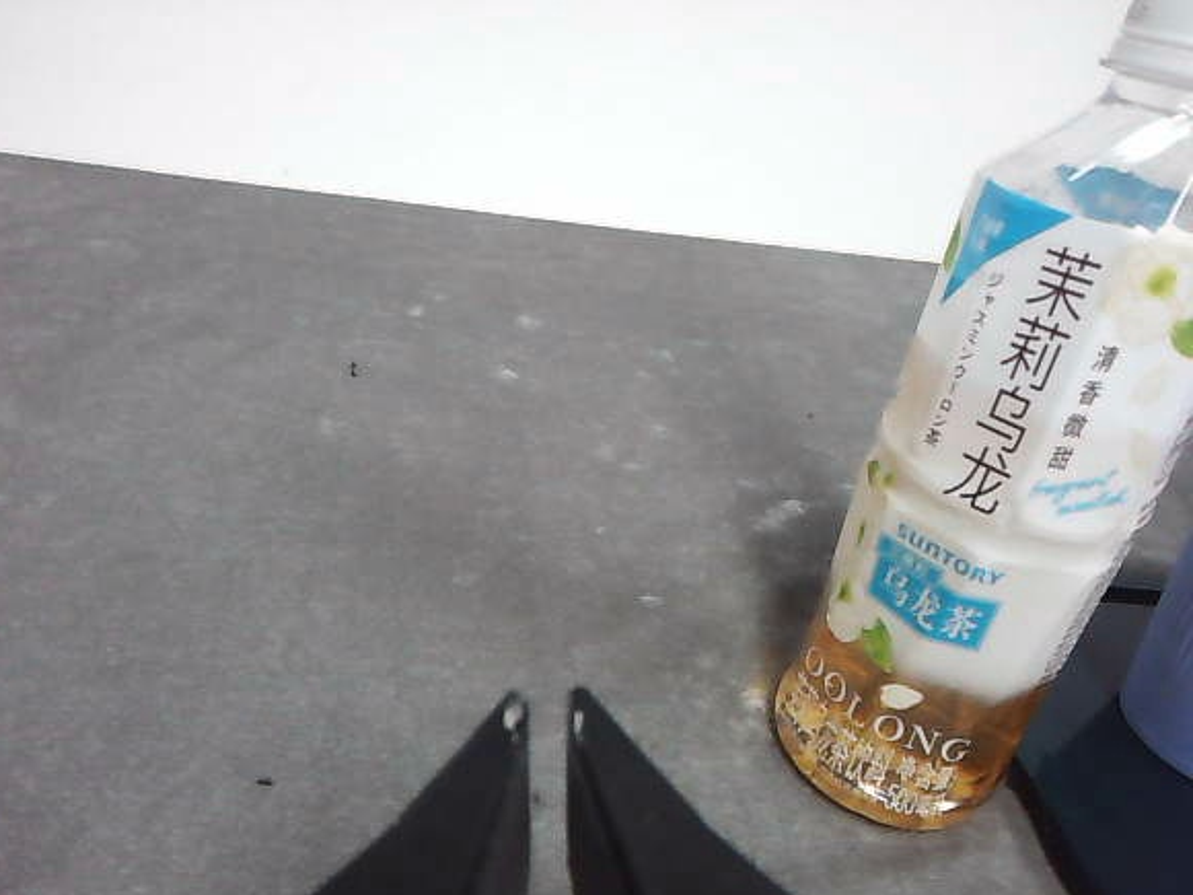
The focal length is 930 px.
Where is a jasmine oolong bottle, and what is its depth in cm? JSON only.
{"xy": [998, 474], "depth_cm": 19.6}
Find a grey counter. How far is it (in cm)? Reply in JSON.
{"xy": [291, 517], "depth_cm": 34.7}
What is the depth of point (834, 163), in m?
0.701
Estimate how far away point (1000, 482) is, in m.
0.196
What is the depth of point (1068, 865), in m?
0.264
